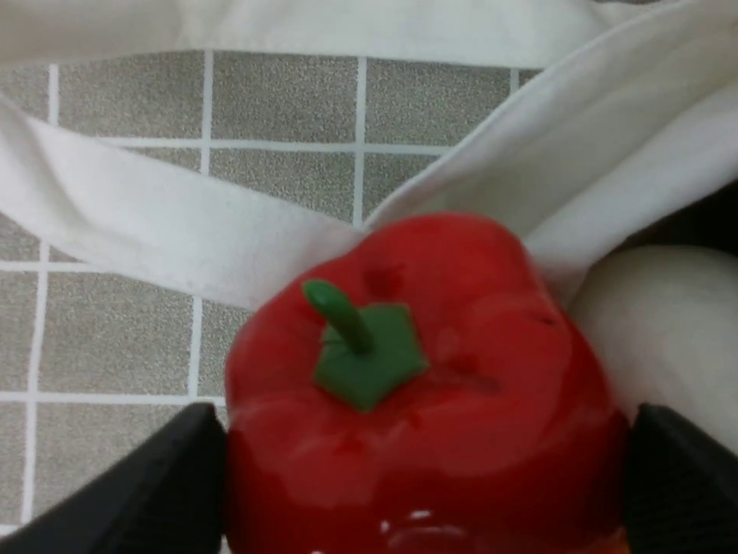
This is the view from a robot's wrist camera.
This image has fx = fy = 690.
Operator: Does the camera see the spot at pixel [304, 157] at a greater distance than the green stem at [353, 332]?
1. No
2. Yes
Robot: 2
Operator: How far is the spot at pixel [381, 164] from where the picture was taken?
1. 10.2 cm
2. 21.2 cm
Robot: 2
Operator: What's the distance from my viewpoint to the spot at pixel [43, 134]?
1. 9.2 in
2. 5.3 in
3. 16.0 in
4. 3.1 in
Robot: 2
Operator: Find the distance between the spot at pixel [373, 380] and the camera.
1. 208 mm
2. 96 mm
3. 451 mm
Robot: 2
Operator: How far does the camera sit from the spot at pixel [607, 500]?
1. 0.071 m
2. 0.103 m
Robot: 2
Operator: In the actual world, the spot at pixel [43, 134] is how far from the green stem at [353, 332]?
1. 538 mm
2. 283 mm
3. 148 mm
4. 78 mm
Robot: 4
